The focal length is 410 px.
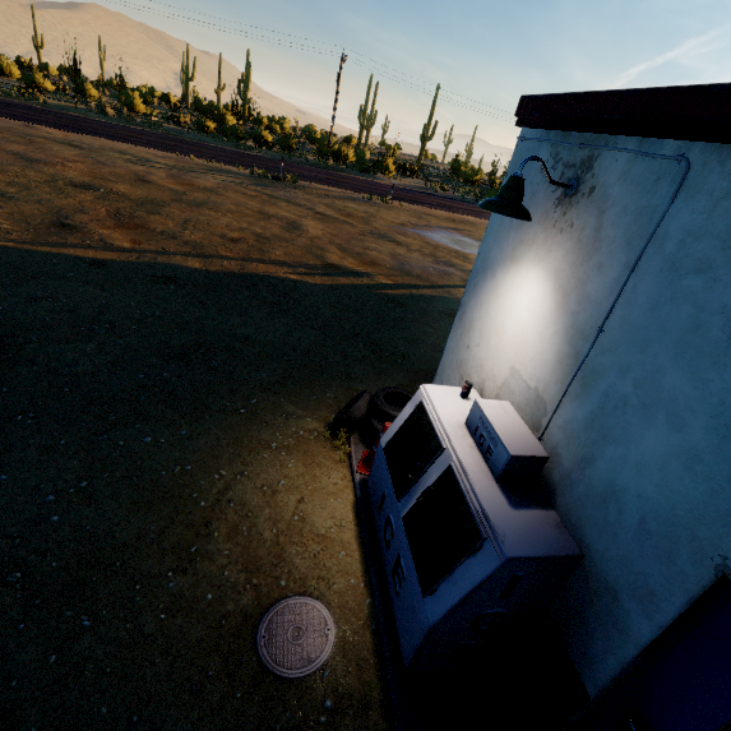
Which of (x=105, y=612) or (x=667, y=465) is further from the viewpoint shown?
(x=105, y=612)

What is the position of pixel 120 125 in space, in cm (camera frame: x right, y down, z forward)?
(-1682, -1653, 2893)

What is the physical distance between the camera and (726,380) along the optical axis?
2.00 m

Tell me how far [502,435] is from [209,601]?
2911 mm

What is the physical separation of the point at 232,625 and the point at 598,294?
3938mm

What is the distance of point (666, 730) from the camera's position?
2.17 metres

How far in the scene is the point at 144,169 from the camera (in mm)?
18854

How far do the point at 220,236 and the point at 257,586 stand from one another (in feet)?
38.0

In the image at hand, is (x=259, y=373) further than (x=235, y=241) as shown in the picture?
No

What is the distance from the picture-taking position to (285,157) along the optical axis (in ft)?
111

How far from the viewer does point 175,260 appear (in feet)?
34.5

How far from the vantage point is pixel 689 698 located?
2072 mm

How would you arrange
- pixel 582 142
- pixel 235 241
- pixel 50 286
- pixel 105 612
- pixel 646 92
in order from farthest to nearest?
pixel 235 241, pixel 50 286, pixel 105 612, pixel 582 142, pixel 646 92

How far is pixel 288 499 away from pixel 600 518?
3.18 meters

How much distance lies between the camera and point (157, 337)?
7249 mm

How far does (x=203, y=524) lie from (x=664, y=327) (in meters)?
4.36

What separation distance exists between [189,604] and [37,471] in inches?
93.7

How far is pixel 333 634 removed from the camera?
351 cm

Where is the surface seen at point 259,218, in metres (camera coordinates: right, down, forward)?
(-4.01, -5.60, 15.78)

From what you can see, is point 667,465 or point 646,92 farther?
point 646,92

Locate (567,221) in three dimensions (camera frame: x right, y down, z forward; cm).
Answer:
(166, -118, 328)

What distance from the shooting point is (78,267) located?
30.1ft

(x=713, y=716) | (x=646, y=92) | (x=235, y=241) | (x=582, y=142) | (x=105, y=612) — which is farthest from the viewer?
(x=235, y=241)
